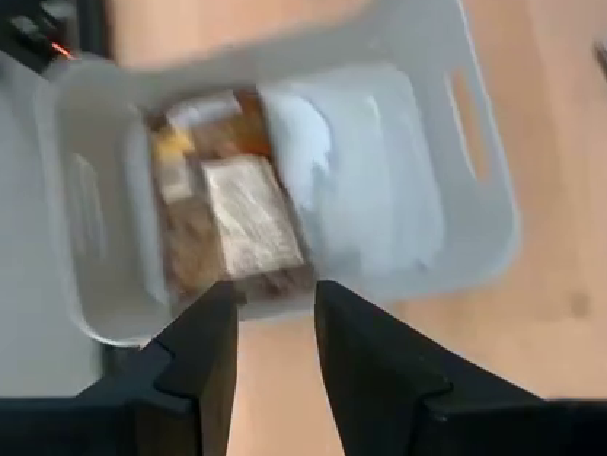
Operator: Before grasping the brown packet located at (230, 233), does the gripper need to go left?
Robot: yes
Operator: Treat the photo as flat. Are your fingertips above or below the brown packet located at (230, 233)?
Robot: below
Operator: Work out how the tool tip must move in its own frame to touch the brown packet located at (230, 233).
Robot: left 0.014 m, down 0.038 m, forward 0.142 m
